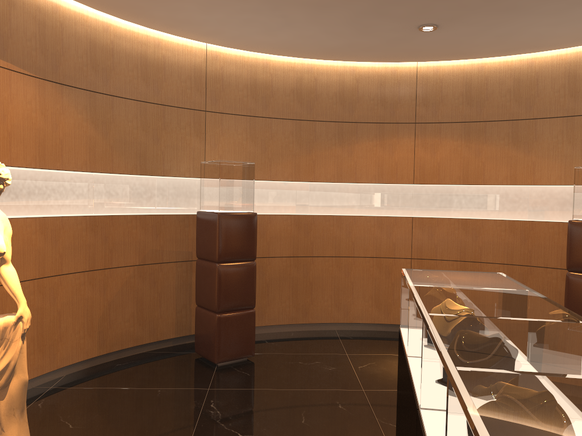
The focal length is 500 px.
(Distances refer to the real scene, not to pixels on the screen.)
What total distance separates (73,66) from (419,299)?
149 inches

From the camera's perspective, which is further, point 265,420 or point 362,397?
point 362,397

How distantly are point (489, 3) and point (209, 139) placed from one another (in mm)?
3077

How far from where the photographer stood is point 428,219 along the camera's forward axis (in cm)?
616

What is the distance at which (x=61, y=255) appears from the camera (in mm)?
4422

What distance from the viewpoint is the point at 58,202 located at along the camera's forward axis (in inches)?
173

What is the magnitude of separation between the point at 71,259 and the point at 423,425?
368 centimetres

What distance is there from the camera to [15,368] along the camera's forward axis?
120 inches

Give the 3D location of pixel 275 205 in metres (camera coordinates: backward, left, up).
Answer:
(-6.06, 0.19, 0.15)

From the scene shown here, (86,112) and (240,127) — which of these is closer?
(86,112)

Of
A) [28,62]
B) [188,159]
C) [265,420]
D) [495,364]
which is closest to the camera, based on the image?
[495,364]

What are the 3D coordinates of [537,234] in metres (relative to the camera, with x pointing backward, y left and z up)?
(-5.67, -2.78, -0.18)

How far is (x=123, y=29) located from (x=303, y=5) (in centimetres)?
182

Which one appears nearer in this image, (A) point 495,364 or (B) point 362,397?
(A) point 495,364

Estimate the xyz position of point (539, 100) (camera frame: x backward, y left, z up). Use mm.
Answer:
(-5633, -2779, 1318)

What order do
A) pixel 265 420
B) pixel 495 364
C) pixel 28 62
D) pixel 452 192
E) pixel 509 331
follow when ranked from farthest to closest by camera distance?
pixel 452 192 → pixel 28 62 → pixel 265 420 → pixel 509 331 → pixel 495 364

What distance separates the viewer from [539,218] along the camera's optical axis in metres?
5.66

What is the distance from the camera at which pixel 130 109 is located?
16.4 ft

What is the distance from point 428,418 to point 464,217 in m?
4.71

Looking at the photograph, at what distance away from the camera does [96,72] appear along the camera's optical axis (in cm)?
468

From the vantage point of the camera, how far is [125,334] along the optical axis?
16.6 feet

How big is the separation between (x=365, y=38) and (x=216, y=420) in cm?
389

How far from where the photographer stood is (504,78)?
5.81 metres
